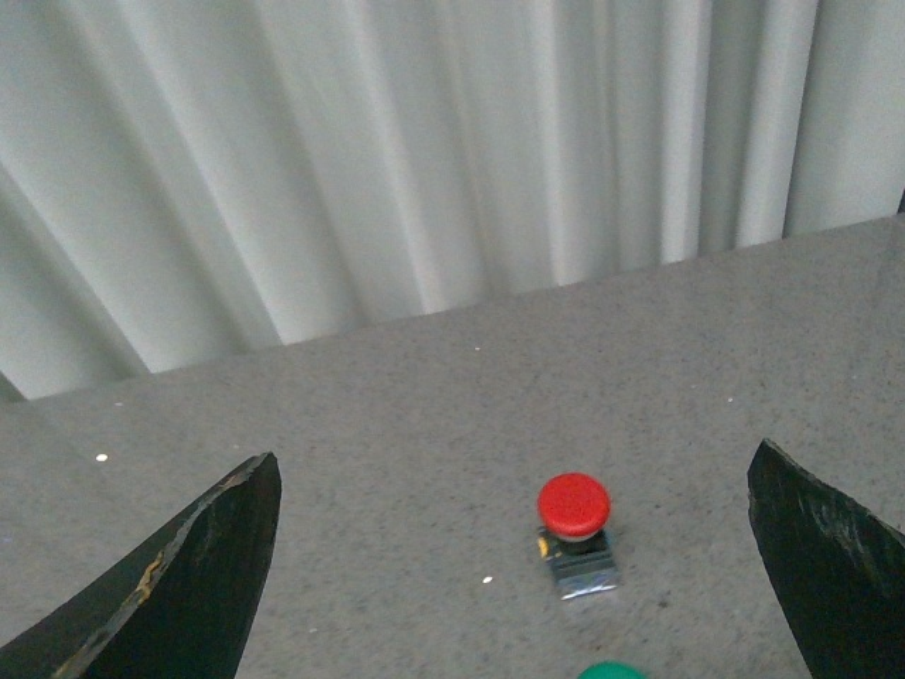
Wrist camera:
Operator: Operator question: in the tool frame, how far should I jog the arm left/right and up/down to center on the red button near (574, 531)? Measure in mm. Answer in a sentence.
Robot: It's 53 millimeters to the right and 153 millimeters down in the gripper's frame.
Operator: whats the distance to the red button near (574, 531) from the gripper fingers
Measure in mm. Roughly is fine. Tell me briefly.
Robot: My estimate: 203 millimeters.
